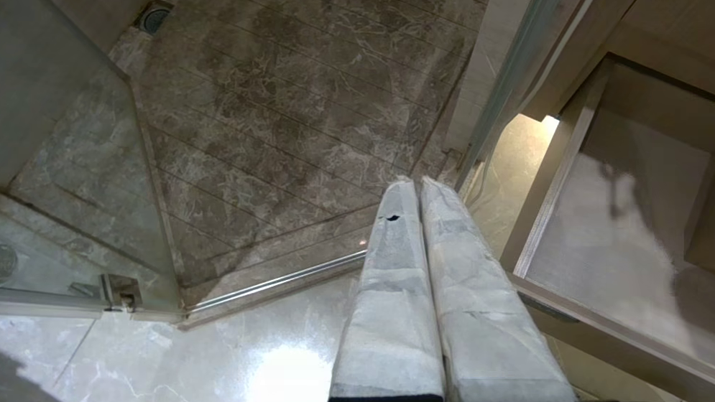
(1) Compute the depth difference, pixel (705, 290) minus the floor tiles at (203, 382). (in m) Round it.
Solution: -0.19 metres.
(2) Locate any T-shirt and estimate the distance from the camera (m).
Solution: The camera can't see the T-shirt from here.
